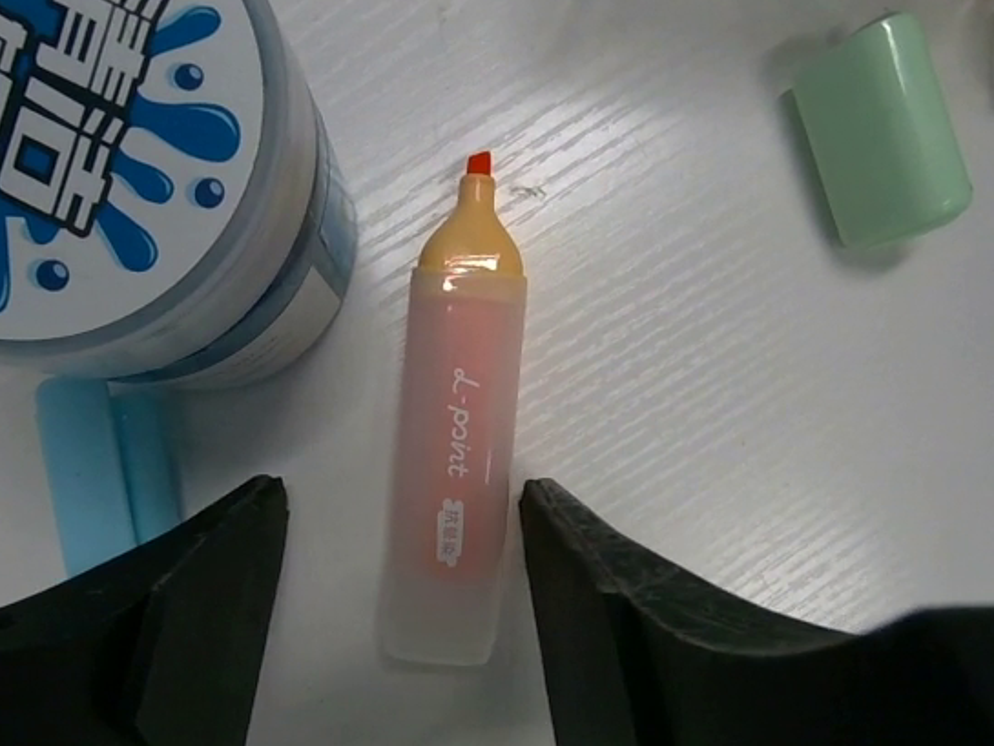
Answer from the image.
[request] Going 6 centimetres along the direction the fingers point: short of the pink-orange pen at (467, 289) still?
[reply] no
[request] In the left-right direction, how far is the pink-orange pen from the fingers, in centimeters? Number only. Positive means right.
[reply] +1.4
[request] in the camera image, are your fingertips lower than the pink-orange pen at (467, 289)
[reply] yes
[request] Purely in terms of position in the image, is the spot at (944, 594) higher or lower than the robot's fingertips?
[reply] lower
